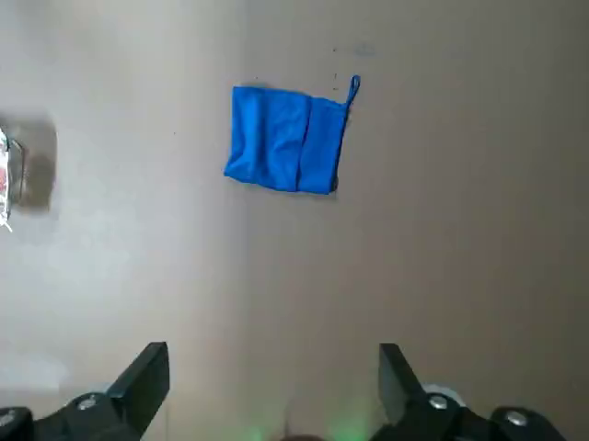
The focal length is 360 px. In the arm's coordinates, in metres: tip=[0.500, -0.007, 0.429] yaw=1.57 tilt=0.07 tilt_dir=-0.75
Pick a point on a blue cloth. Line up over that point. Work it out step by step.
Blue cloth: pixel (287, 133)
Where the gripper would land: (304, 211)
Error right in the picture ≈ -0.024 m
Error up in the picture ≈ 0.123 m
Picture right, in the arm's axes = (cos(yaw), sin(yaw)) = (cos(1.57), sin(1.57)) = (0.001, 1.000)
Picture up, in the arm's axes = (-sin(yaw), cos(yaw)) = (-1.000, 0.001)
Move = error right × picture right + error up × picture up = -0.024 × (0.001, 1.000) + 0.123 × (-1.000, 0.001) = (-0.123, -0.024) m
New position = tip + move = (0.500, -0.007) + (-0.123, -0.024) = (0.377, -0.031) m
Distance to move = √((-0.123)² + (-0.024)²) = 0.125 m
Lined up before moving (within 0.02 m)? 0.125 ≥ 0.02, so no
